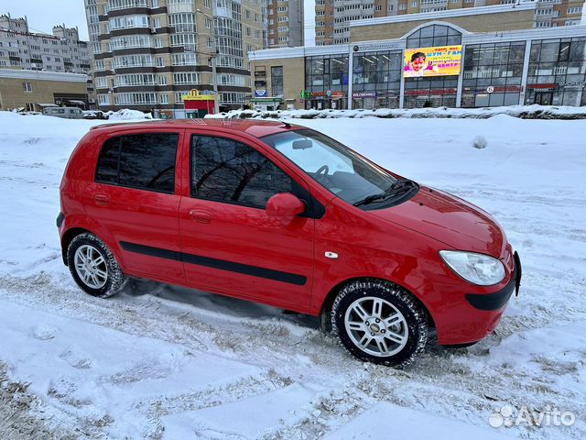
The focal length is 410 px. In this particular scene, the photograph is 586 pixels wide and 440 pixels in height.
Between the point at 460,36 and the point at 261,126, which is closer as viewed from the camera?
the point at 261,126

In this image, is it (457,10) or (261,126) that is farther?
(457,10)

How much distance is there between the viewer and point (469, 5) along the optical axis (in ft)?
241

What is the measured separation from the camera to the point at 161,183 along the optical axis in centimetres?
365

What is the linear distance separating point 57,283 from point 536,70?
5486 cm

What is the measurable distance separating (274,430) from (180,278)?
173cm

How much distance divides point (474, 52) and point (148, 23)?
52.5 meters

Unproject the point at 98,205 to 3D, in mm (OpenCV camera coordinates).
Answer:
(-1886, -138, 3928)

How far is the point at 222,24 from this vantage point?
2908 inches

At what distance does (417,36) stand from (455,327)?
5323cm

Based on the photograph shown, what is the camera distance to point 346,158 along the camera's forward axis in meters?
3.96

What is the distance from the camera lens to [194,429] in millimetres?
2447

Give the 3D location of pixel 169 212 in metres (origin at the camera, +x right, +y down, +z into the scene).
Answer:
(-1.08, -0.07, 3.55)

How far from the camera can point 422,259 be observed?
2.73 meters

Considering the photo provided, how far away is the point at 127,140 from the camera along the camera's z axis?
390 cm

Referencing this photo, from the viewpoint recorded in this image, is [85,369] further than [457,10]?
No

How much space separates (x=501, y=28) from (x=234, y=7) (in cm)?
4704

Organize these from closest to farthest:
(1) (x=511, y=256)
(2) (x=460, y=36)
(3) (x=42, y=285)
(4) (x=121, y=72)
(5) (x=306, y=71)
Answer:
(1) (x=511, y=256)
(3) (x=42, y=285)
(2) (x=460, y=36)
(5) (x=306, y=71)
(4) (x=121, y=72)

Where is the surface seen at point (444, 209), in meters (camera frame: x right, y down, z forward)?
(1.24, -0.09, 3.31)

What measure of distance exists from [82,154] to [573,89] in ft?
184

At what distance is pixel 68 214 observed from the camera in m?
4.15

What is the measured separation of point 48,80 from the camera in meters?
78.1

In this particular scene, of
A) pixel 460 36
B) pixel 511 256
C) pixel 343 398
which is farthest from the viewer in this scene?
pixel 460 36
